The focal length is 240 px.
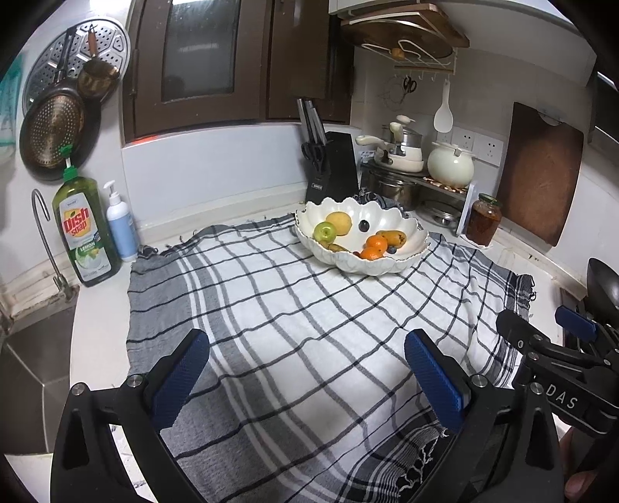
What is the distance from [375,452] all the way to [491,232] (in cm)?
66.6

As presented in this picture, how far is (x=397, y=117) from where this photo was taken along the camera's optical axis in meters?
0.651

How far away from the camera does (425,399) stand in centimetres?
23.3

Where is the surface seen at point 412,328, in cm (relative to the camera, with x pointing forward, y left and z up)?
(33.2, -16.3, -10.2)

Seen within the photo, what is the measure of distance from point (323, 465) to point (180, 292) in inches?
13.61

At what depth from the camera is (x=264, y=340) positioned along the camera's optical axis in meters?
0.308

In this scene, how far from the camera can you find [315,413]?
22.5 centimetres

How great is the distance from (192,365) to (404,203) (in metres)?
0.783

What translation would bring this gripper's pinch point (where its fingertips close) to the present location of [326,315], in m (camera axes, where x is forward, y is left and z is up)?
(0.224, -0.030, -0.045)

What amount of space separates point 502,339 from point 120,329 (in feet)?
2.105

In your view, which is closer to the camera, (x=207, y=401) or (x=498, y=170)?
(x=207, y=401)

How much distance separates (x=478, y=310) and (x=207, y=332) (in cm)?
47.2

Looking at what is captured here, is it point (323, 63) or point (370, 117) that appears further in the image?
point (370, 117)

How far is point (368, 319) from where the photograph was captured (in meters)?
0.350

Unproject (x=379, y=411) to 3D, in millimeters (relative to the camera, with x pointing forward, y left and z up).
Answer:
(225, -83, -170)

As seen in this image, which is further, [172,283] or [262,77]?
[262,77]

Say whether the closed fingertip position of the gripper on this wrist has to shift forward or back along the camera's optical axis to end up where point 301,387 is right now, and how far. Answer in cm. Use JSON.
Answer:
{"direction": "forward", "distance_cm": 12.2}

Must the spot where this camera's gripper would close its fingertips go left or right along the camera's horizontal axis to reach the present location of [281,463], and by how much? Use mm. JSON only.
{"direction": "left", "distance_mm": 25}

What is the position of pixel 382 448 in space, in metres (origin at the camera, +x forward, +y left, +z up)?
(0.186, -0.081, -0.197)

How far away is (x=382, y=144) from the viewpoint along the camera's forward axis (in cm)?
63.1

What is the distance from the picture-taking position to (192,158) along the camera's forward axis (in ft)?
1.619

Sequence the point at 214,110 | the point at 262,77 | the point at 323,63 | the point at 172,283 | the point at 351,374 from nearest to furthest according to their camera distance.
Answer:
1. the point at 351,374
2. the point at 172,283
3. the point at 214,110
4. the point at 262,77
5. the point at 323,63

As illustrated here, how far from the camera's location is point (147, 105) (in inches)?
15.01

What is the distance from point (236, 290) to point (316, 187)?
42.2 cm

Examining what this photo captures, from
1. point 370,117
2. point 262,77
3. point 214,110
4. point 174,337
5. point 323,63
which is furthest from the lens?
point 370,117

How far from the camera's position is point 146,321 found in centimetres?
30.6

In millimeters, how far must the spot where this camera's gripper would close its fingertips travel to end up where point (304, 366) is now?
175
